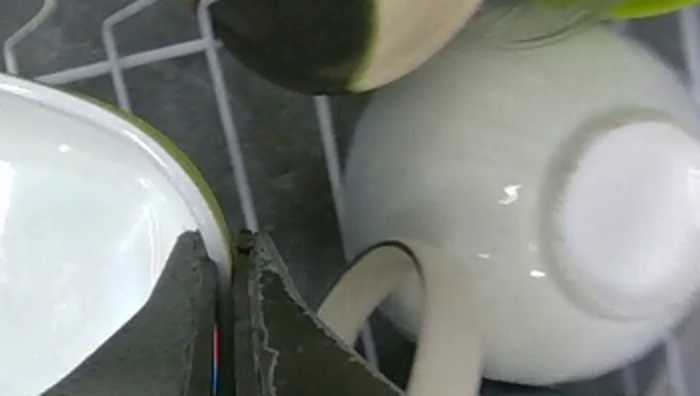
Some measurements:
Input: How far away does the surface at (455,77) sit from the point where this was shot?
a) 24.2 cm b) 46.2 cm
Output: a) 24.2 cm
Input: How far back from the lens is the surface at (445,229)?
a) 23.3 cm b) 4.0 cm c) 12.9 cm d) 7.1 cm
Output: a) 23.3 cm
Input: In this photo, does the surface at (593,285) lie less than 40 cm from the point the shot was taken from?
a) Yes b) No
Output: a) Yes
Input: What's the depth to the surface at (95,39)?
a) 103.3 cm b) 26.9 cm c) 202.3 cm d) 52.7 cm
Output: b) 26.9 cm
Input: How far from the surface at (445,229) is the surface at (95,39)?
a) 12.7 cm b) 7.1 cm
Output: a) 12.7 cm
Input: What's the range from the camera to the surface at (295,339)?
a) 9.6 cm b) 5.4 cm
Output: a) 9.6 cm
